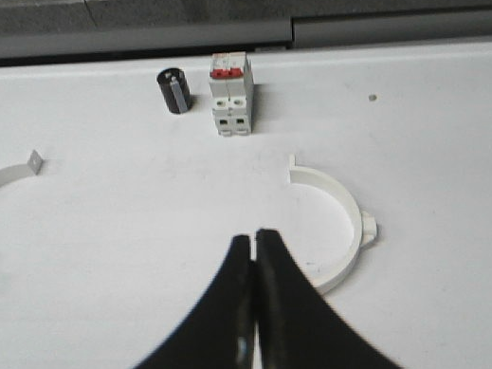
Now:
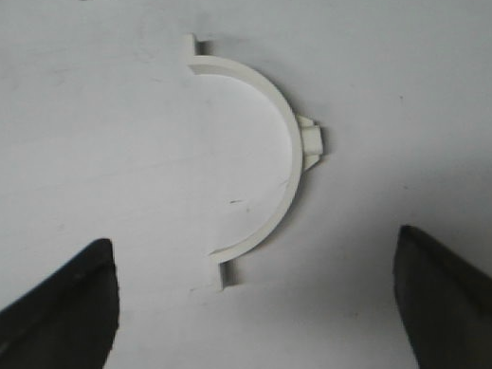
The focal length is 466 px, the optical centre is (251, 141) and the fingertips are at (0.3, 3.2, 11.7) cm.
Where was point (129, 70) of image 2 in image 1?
[247, 176]
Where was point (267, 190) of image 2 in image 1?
[334, 259]
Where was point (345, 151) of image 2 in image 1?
[392, 241]
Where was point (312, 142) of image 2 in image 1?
[370, 224]
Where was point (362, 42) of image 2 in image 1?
[406, 176]
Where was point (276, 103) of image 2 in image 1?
[345, 205]
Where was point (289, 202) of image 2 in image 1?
[351, 264]
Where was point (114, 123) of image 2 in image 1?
[231, 205]
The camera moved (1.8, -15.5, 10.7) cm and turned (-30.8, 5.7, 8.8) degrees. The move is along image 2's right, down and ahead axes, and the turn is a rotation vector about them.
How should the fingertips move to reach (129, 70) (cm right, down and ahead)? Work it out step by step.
Same point in image 1: (247, 176)
Lens distortion: small
Without the rotation = (247, 176) rotated by (30.8, -5.7, -8.8) degrees = (181, -87)
Shift in y = -87 − 70 = -157 px
Pixels from centre = -87 − 141 = -228 px
Depth = (focal length × move down − pixels from centre × move ahead) / shift = (466 × (-15.5) − (-228) × 10.7) / (-157) = (-7223 − (-2439.6)) / (-157) = -4783.4 / (-157) = 30.5 cm
Right of the camera = (x − centre x) × depth / focal length = (129 − 251) × 30.5 / 466 = -8.0 cm
Down from the camera = (y − centre y) × depth / focal length = (70 − 141) × 30.5 / 466 = -4.6 cm
From the fingertips = (right, down, depth) − fingertips = (-8.0, -4.6, 30.5) − (0.3, 3.2, 11.7) = (-8.3, -7.8, 18.8) cm
Between the fingers? no
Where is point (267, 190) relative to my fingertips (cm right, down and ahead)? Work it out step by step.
Same point in image 1: (334, 259)
Lens distortion: small
Without the rotation = (334, 259) rotated by (30.8, -5.7, -8.8) degrees = (284, -8)
Shift in y = -8 − 190 = -198 px
Pixels from centre = -8 − 141 = -149 px
Depth = (focal length × move down − pixels from centre × move ahead) / shift = (466 × (-15.5) − (-149) × 10.7) / (-198) = (-7223 − (-1594.3)) / (-198) = -5628.7 / (-198) = 28.4 cm
Right of the camera = (x − centre x) × depth / focal length = (267 − 251) × 28.4 / 466 = 1.0 cm
Down from the camera = (y − centre y) × depth / focal length = (190 − 141) × 28.4 / 466 = 3.0 cm
From the fingertips = (right, down, depth) − fingertips = (1.0, 3.0, 28.4) − (0.3, 3.2, 11.7) = (0.7, -0.2, 16.7) cm
Between the fingers? no
